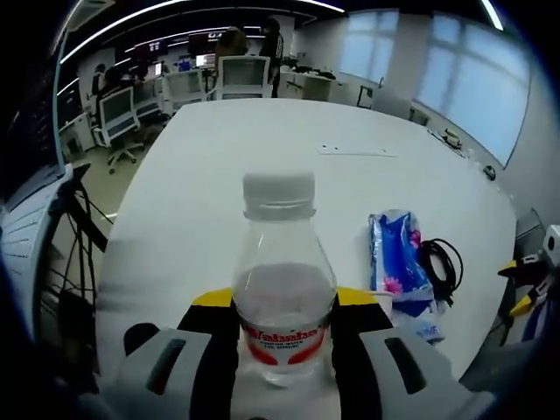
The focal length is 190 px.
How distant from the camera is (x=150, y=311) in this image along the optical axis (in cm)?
14.7

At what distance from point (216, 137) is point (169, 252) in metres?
0.343

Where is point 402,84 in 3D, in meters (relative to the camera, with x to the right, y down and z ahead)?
(1.833, -1.957, 1.985)

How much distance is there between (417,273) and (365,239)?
0.103m

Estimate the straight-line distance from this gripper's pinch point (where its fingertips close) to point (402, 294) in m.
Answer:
0.153

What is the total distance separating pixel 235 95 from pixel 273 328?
1.324 metres

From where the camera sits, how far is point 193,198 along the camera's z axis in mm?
282

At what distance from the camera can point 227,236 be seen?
0.786 feet

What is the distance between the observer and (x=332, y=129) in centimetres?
57.2

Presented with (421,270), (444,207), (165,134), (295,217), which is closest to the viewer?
(295,217)

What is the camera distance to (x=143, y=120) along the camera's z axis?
5.394ft

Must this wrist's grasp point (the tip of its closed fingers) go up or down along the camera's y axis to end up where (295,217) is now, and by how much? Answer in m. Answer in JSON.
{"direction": "up", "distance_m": 0.047}

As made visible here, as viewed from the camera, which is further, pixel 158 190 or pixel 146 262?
pixel 158 190

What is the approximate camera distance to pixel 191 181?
1.022ft

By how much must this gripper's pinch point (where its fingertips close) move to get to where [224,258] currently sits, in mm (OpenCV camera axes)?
(-74, 12, 92)

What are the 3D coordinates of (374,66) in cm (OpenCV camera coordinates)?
(163.0, -260.5, 233.0)

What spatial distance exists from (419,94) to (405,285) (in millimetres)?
2973

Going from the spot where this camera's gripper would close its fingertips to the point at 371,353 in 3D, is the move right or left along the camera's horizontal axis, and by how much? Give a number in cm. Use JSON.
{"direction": "right", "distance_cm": 3.3}

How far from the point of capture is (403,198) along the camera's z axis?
352 millimetres

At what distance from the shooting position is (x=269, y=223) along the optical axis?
78mm

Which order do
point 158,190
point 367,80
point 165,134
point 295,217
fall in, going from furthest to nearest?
point 367,80, point 165,134, point 158,190, point 295,217

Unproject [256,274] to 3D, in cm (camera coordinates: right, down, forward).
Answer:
(-1.3, 3.0, 7.9)

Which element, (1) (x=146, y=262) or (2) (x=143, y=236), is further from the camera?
(2) (x=143, y=236)

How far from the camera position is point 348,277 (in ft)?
0.705

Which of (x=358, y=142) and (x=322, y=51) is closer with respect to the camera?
(x=358, y=142)

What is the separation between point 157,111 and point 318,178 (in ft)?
8.537

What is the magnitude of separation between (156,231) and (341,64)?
15.152ft
